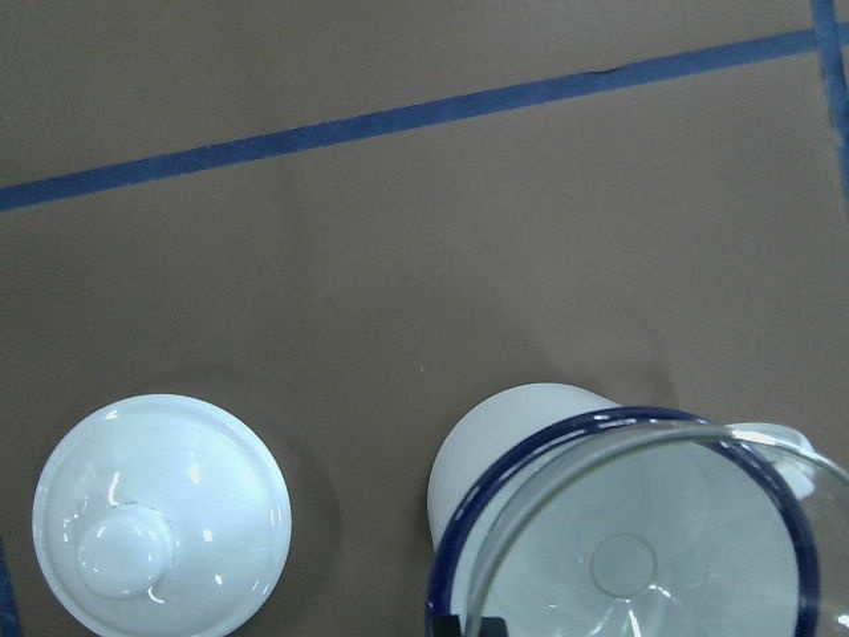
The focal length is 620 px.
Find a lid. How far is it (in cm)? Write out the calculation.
Location: (163, 516)
Endpoints: (33, 516), (289, 516)
Span in pixels = 289 - 33 = 256 px
Real span ≈ 10.5 cm
Depth = focal length · real span / span in pixels = 620 · 10.5 / 256 = 25.4 cm
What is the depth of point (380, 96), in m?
0.26
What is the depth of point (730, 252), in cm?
26.4
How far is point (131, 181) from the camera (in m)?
0.26
